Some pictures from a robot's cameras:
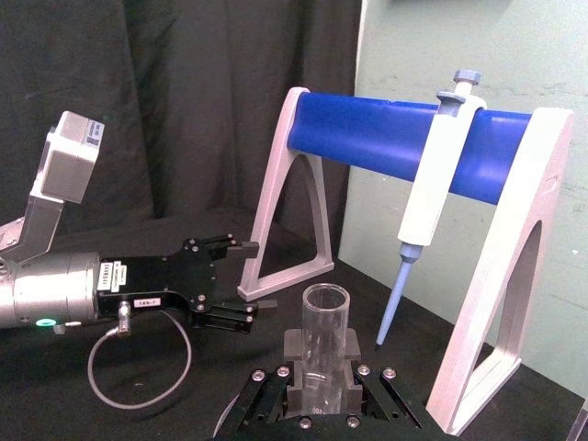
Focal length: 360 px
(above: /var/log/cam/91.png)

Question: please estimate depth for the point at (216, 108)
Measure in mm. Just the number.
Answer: 754

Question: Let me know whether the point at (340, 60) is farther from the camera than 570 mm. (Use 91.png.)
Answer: Yep.

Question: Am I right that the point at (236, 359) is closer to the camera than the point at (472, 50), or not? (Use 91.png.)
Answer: Yep.

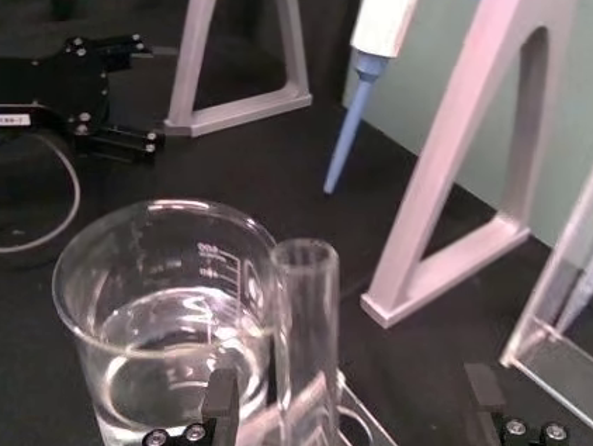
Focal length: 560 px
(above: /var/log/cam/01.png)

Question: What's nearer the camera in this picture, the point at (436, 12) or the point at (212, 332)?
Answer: point at (212, 332)

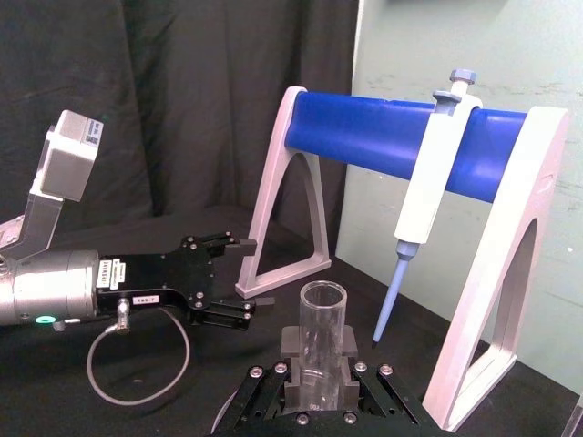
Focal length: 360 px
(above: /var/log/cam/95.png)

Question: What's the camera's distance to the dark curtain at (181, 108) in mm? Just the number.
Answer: 721

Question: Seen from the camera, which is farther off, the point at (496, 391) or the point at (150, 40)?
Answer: point at (150, 40)

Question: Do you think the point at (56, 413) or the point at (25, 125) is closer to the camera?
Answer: point at (56, 413)

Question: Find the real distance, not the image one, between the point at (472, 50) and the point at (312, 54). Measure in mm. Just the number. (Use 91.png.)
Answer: 326

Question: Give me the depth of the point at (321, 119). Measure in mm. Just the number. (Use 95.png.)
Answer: 410

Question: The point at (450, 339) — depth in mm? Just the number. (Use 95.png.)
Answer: 285

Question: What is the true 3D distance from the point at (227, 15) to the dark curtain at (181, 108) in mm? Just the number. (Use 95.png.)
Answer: 200

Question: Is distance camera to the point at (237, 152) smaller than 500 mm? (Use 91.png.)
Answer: Nope.

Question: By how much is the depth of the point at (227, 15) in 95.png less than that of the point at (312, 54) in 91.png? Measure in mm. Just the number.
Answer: 113

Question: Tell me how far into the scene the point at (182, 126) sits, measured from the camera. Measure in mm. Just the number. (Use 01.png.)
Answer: 544

